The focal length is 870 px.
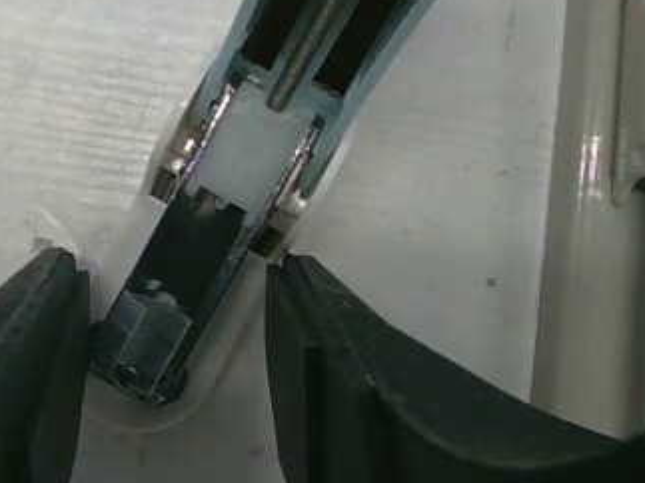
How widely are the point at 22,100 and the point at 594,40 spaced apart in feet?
0.34

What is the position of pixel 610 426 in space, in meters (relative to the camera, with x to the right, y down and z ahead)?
(0.048, 0.031, 0.160)

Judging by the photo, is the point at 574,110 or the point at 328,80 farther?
the point at 574,110

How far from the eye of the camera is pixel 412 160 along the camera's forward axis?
0.16 metres

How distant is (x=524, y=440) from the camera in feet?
0.25

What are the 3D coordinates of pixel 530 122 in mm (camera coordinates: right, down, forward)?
(38, -22, 166)

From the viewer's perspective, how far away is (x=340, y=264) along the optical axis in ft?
0.53

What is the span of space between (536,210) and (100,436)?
0.09m

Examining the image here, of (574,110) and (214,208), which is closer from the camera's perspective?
(214,208)

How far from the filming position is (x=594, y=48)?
162 mm

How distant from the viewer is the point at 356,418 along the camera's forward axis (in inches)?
3.25

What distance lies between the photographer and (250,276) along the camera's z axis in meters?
0.16

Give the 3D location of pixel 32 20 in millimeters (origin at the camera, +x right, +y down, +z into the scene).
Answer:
(-54, -41, 153)

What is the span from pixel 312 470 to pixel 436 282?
0.06 metres

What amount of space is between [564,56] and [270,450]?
90mm

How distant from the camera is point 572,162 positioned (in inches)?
6.48

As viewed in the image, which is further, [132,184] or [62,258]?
[132,184]

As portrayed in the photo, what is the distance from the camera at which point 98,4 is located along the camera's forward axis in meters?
0.15

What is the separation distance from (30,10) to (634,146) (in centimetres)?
10.9

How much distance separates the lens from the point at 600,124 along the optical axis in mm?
161
